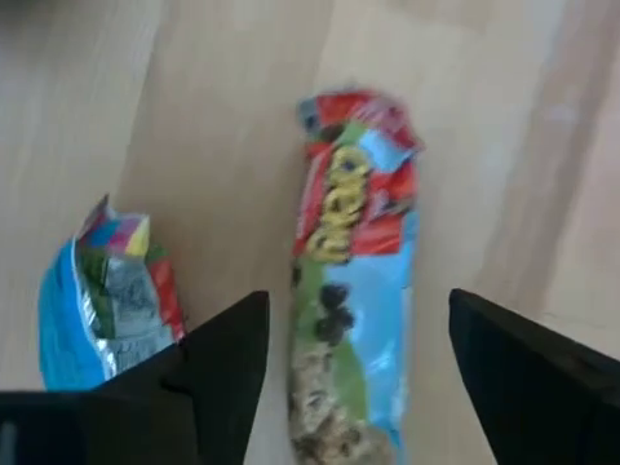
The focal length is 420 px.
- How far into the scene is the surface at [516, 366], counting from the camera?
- 7.3 cm
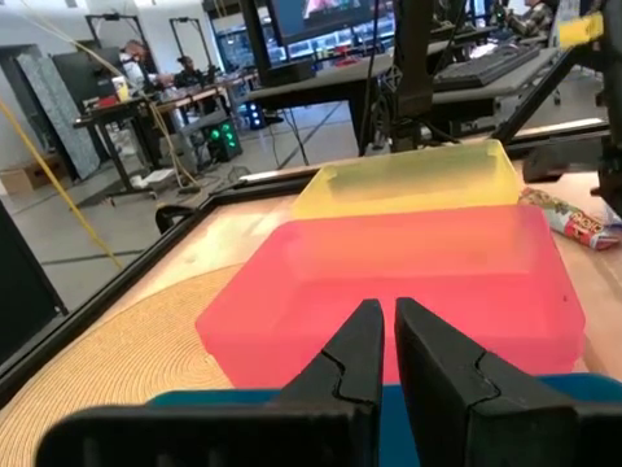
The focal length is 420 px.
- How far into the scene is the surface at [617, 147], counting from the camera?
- 27.4 cm
